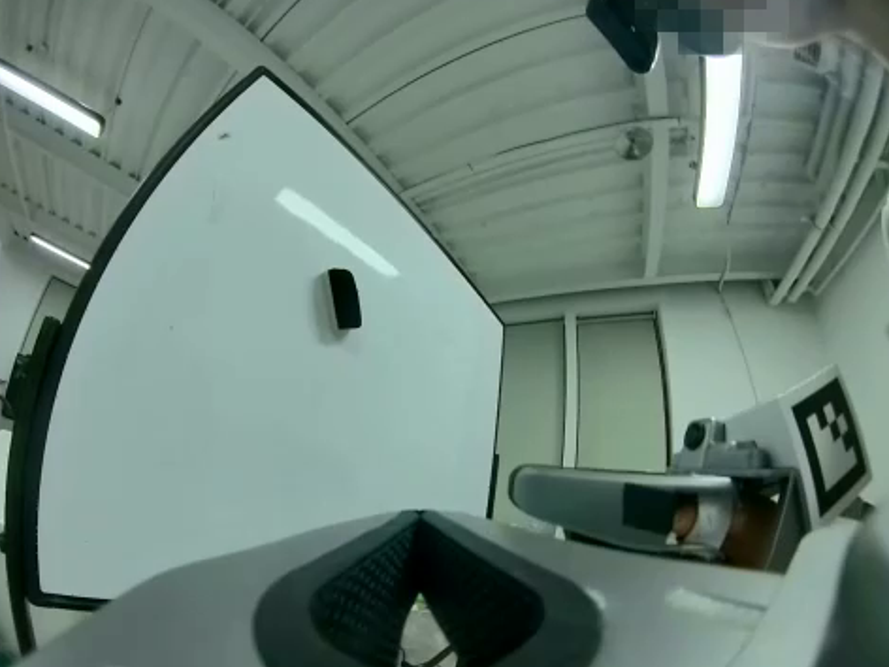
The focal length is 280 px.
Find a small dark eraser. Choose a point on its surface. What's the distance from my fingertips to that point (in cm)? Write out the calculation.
Where the fingertips would meet: pixel (444, 507), depth ≈ 11.0 cm
Small dark eraser: pixel (343, 298), depth ≈ 44.7 cm
Forward = object depth - fingertip depth = 44.7 - 11.0 = 33.7 cm
Right of the fingertips ≈ -14.0 cm
Down from the fingertips ≈ -18.2 cm
Distance = √(forward² + right² + down²) = √(33.7² + (-14.0)² + (-18.2)²) = 40.8 cm
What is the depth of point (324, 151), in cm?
44.5
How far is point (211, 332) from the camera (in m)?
0.310
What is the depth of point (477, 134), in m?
1.267
